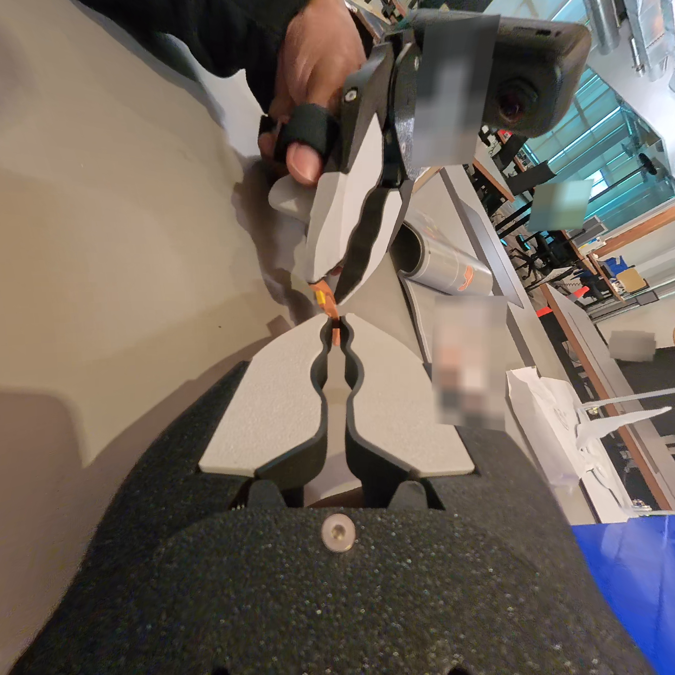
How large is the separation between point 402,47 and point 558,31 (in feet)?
0.238

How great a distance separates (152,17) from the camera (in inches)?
7.65

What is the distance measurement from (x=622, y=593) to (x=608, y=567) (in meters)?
0.035

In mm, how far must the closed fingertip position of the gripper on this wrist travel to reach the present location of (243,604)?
114

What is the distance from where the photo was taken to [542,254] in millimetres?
3821

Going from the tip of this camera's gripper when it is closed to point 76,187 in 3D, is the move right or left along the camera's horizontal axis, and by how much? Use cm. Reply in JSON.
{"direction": "left", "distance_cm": 12.7}

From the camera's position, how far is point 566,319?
56.09 inches

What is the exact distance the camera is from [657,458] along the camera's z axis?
51.47 inches

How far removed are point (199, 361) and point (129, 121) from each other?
0.525 ft

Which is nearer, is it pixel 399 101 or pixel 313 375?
pixel 313 375

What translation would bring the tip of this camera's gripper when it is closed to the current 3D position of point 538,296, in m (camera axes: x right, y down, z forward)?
(3.152, -0.634, 4.306)

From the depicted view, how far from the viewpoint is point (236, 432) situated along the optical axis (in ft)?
0.234

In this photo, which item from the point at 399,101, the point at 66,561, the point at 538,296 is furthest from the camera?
the point at 538,296

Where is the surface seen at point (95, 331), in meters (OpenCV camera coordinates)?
(-0.100, -0.002, 0.117)

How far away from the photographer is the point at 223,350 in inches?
5.81

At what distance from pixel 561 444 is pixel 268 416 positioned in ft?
1.089

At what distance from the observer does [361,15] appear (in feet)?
4.790

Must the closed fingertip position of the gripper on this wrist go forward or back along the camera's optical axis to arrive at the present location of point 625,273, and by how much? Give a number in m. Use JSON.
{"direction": "forward", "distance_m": 4.290}

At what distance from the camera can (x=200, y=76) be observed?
9.30 inches

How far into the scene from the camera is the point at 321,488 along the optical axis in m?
0.148

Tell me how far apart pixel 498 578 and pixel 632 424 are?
6.141 ft

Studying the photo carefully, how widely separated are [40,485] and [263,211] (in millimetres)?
191

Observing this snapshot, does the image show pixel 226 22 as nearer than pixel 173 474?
No

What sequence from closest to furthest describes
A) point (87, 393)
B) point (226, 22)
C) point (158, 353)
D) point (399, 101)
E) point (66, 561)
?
1. point (66, 561)
2. point (87, 393)
3. point (158, 353)
4. point (399, 101)
5. point (226, 22)

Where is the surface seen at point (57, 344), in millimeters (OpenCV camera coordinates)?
(-107, 2, 108)

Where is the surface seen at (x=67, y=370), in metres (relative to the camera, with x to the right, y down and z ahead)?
(-0.102, 0.012, 0.107)

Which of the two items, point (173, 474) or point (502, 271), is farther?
point (502, 271)
